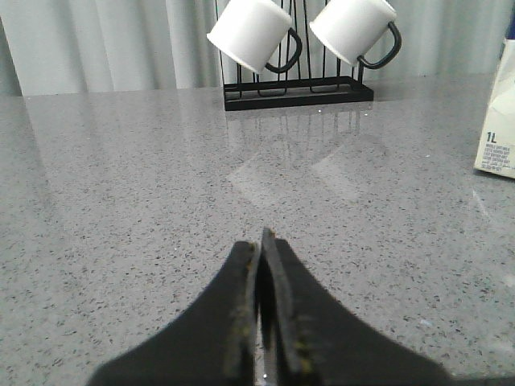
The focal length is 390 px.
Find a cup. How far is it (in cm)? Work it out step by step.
Position in the image: (349, 26)
Edge pixels: (315, 34), (399, 34)
Size in the image = 399 − 315 = 84 px
Actual size ≈ 11.1 cm
Depth = focal length × actual size ÷ size in the image = 390 × 11.1 ÷ 84 = 51.5 cm
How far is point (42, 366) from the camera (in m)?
0.187
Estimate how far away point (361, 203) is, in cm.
31.2
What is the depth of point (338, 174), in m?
0.366
